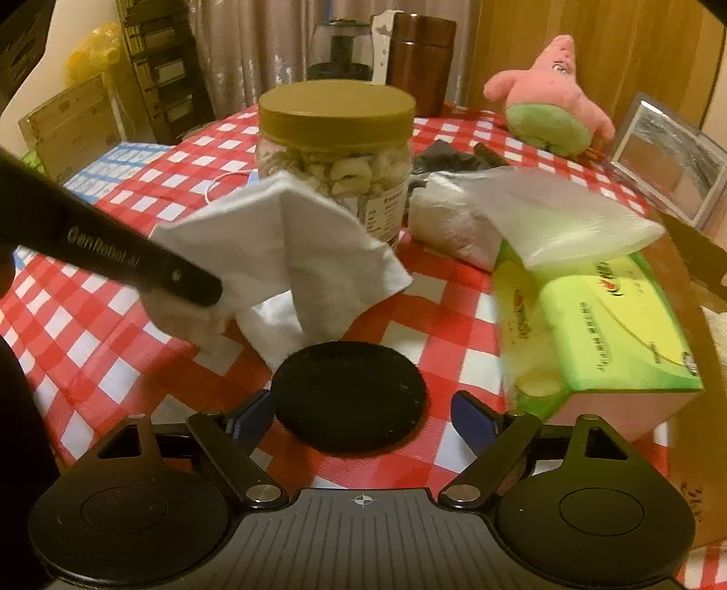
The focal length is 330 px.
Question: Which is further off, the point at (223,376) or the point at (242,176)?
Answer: My answer is the point at (242,176).

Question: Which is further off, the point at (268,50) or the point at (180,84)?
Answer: My answer is the point at (180,84).

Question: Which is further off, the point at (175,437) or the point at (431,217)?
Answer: My answer is the point at (431,217).

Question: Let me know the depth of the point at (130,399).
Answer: Maybe 17.8 centimeters.

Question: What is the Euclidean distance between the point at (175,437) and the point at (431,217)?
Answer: Somewhere around 23.0 centimeters.

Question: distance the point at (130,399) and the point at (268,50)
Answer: About 193.8 centimeters.

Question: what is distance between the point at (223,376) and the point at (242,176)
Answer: Around 25.6 centimeters.

